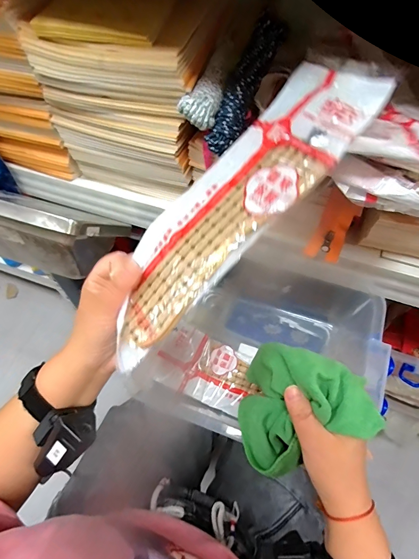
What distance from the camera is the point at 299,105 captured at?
0.936ft

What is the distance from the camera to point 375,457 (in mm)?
860

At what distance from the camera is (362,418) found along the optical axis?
0.292m

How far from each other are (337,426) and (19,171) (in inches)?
23.27

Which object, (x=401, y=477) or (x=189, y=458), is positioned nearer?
(x=189, y=458)

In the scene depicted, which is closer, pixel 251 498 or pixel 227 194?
pixel 227 194

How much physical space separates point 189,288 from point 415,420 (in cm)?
80.8

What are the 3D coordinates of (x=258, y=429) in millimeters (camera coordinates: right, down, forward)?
(52, 159, 347)

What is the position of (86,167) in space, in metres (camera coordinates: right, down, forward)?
(-0.194, -0.175, 0.515)

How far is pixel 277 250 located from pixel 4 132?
44.3 centimetres

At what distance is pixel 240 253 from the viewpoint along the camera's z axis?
27.2cm

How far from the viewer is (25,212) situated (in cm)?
39.6

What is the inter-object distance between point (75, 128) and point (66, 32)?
123mm

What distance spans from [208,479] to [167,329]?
401 mm

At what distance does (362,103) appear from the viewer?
0.254 m

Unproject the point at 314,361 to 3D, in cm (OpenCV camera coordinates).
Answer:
(9.9, 7.7, 30.7)

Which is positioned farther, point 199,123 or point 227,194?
point 199,123

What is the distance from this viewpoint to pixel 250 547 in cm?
40.4

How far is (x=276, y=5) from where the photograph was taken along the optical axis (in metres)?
0.641

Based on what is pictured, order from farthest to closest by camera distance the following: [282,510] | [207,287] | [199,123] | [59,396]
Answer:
[282,510] → [199,123] → [59,396] → [207,287]

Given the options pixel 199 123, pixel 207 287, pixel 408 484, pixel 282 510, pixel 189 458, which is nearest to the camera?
pixel 207 287

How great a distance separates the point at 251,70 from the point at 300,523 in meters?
0.558

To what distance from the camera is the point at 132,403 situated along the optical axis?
0.548 meters
